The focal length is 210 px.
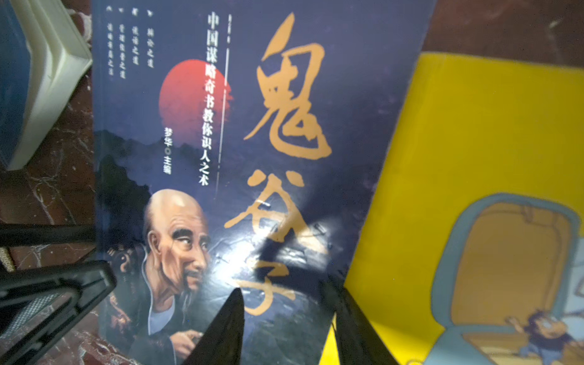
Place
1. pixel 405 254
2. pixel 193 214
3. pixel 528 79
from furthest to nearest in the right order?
pixel 193 214, pixel 405 254, pixel 528 79

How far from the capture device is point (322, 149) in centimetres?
7.9

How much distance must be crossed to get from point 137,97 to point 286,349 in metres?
0.139

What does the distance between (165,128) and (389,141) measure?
0.098 meters

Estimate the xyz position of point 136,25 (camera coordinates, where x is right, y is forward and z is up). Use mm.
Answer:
(-69, 91, 65)

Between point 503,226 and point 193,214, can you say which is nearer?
point 503,226

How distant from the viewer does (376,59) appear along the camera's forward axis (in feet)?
0.217

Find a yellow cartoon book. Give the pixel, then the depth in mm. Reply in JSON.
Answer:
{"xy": [463, 155], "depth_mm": 71}

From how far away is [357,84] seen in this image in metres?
0.069

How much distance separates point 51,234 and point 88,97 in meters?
0.082

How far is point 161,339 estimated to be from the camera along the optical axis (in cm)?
13.3

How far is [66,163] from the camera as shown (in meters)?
0.153

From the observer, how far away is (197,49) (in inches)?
3.33

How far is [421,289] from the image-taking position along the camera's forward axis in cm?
8.5

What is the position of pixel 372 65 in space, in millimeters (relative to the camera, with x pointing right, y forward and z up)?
(25, 67, 34)

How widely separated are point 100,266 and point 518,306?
172 millimetres

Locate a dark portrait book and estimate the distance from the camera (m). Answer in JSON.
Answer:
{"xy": [220, 123], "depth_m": 0.090}

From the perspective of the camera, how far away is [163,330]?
0.130m

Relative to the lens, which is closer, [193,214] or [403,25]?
[403,25]
